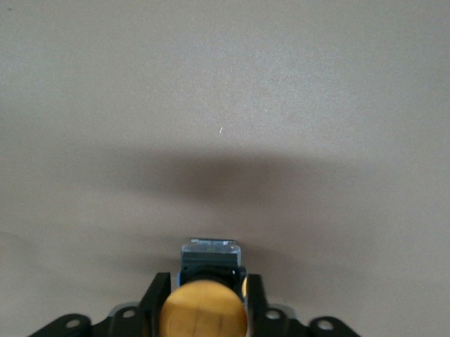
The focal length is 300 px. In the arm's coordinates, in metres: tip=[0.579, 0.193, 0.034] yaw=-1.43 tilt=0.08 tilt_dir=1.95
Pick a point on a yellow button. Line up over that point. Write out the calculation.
Yellow button: pixel (203, 320)
Spot straight below the gripper: (210, 291)
Error right in the picture ≈ 0.002 m
Error up in the picture ≈ 0.006 m, after correcting for the viewing angle (in raw pixels, the point is below the landing spot)
Picture right, in the arm's axes = (cos(yaw), sin(yaw)) = (cos(-1.43), sin(-1.43)) = (0.140, -0.990)
Picture up, in the arm's axes = (-sin(yaw), cos(yaw)) = (0.990, 0.140)
Move = error right × picture right + error up × picture up = 0.002 × (0.140, -0.990) + 0.006 × (0.990, 0.140) = (0.006, -0.001) m
New position = tip + move = (0.579, 0.193) + (0.006, -0.001) = (0.585, 0.192) m
Length of the move = √(0.006² + (-0.001)²) = 0.006 m
Lined up already (within 0.02 m)? 0.006 < 0.02, so yes
